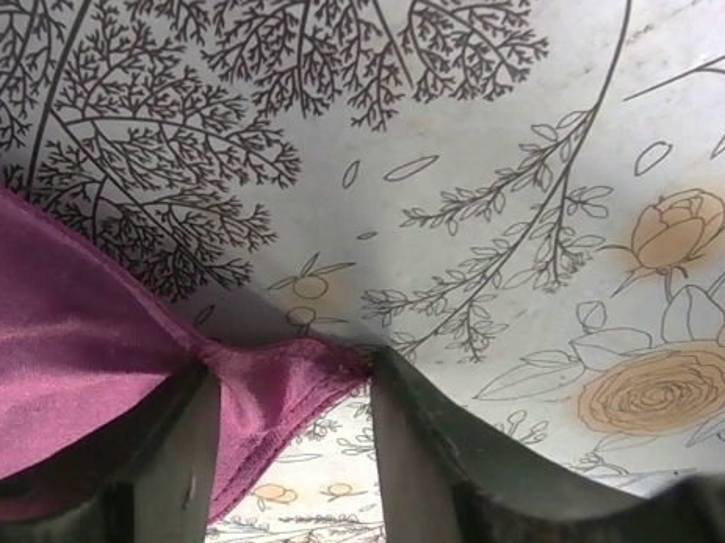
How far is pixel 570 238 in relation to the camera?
12.8 cm

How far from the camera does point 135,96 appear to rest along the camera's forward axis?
0.098 m

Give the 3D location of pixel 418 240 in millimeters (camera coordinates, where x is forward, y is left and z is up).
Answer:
(125, -10, 6)

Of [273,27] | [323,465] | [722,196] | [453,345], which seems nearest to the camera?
[273,27]

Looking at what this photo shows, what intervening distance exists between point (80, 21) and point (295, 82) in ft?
0.101

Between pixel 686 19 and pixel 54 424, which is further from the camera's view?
pixel 54 424

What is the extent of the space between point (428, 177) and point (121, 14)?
5.3cm

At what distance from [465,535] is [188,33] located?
0.072 metres

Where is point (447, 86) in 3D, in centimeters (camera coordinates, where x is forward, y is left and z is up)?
(10.2, -1.2, 2.7)

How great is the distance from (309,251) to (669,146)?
62 mm

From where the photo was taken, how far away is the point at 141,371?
0.142 meters

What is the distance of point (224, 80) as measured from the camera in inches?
3.85

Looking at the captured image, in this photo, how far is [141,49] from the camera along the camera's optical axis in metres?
0.093

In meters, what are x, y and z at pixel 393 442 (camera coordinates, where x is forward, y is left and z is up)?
(0.111, -0.005, -0.028)

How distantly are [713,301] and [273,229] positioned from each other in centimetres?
9.1

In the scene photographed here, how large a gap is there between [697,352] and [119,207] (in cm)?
12.7

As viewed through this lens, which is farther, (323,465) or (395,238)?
(323,465)

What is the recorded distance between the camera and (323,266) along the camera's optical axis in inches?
5.03

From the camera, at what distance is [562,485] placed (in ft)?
0.255

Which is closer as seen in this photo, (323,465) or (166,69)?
(166,69)

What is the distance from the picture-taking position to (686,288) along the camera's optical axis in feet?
0.459

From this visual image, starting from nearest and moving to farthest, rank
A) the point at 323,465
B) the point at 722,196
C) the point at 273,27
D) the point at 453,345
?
the point at 273,27, the point at 722,196, the point at 453,345, the point at 323,465

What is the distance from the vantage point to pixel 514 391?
164 millimetres
